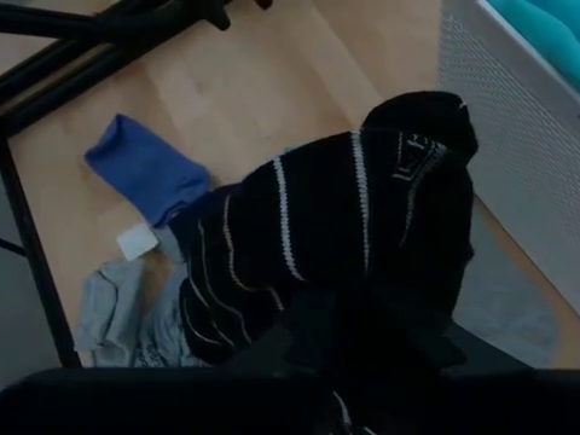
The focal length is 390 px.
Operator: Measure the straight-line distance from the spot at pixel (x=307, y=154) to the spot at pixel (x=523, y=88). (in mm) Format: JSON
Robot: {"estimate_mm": 164}
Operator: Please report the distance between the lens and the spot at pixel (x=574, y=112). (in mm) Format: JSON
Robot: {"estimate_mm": 180}
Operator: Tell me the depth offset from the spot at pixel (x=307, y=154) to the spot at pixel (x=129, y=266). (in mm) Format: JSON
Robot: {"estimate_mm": 297}
